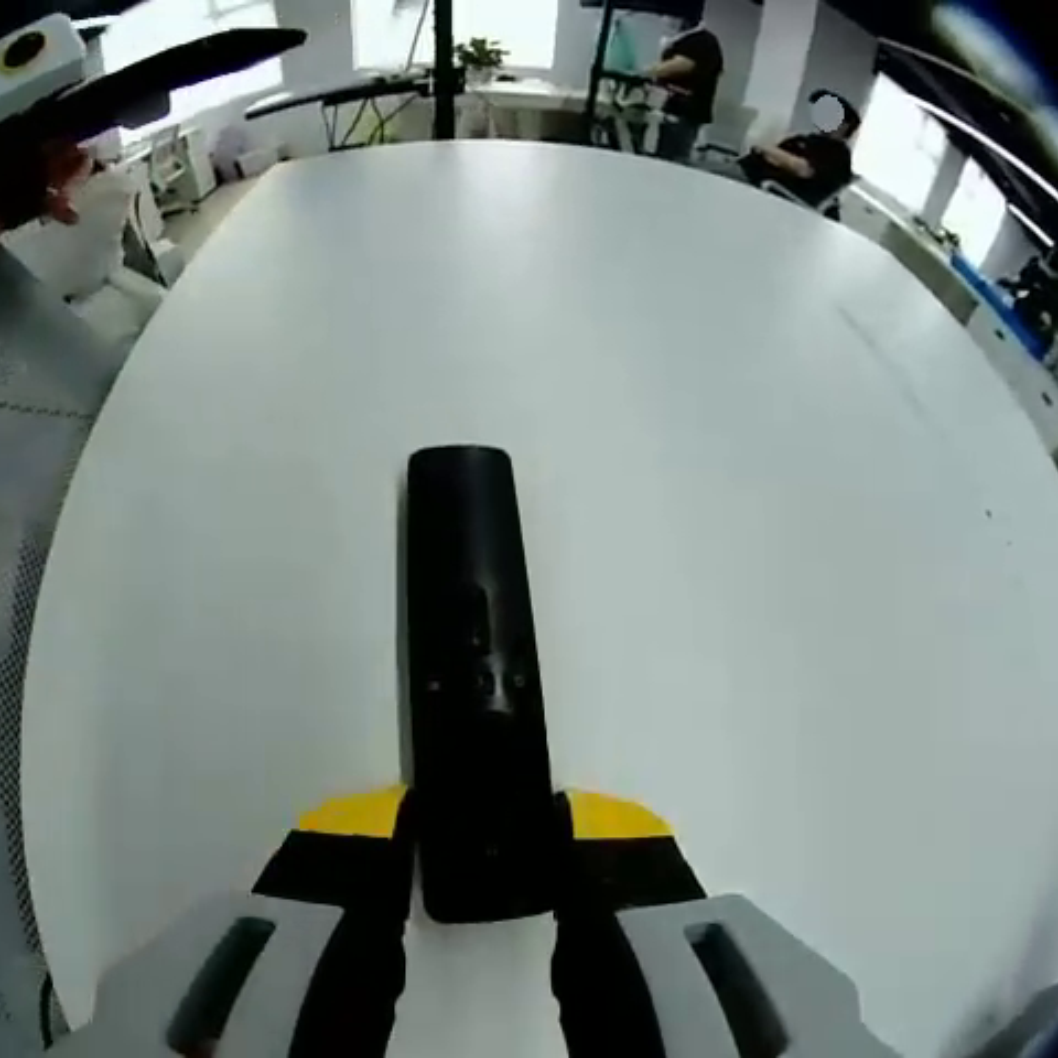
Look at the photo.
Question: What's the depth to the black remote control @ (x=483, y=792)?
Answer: approx. 10.7cm

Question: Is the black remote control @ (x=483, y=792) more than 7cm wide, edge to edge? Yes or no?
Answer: no

